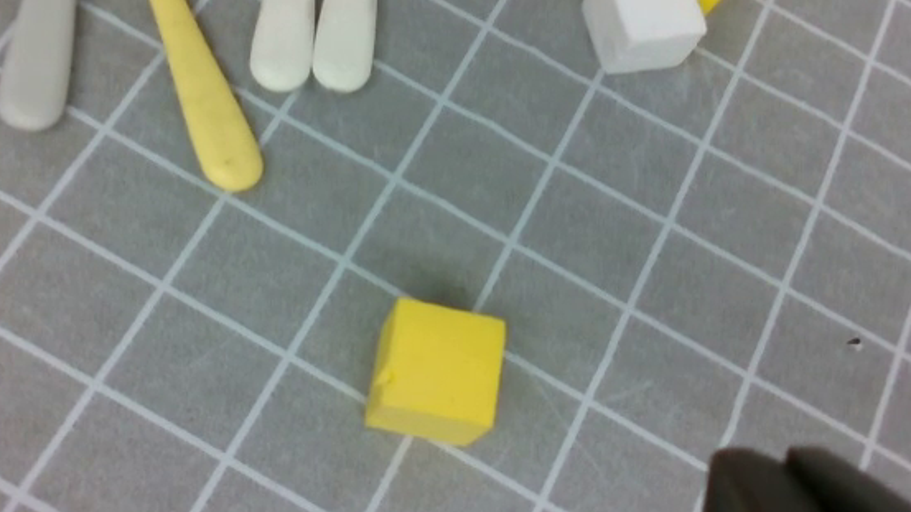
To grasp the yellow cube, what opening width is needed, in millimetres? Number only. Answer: 40
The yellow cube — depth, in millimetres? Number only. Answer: 309
